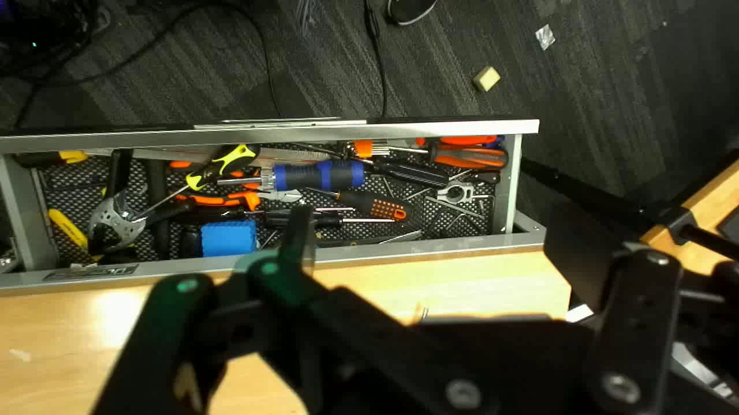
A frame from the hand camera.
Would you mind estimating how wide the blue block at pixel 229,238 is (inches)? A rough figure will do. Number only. 2
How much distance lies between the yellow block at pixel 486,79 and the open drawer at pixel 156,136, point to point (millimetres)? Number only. 1329
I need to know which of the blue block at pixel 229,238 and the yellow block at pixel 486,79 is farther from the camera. yellow block
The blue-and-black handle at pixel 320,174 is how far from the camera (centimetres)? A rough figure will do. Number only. 57
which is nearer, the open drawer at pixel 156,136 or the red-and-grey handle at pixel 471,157 open drawer
